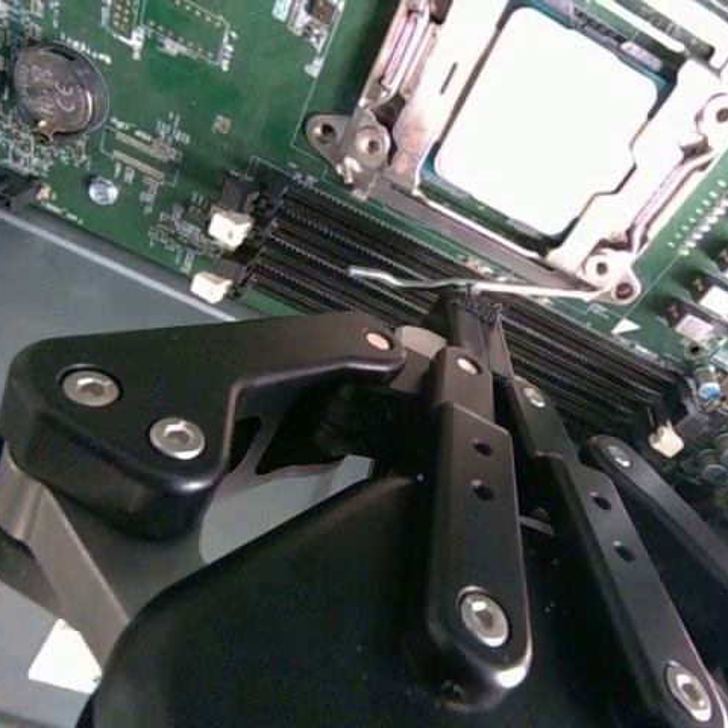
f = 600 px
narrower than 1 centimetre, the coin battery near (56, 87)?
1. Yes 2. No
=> 2
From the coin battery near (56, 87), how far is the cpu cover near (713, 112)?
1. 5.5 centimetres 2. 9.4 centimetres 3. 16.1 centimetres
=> 3
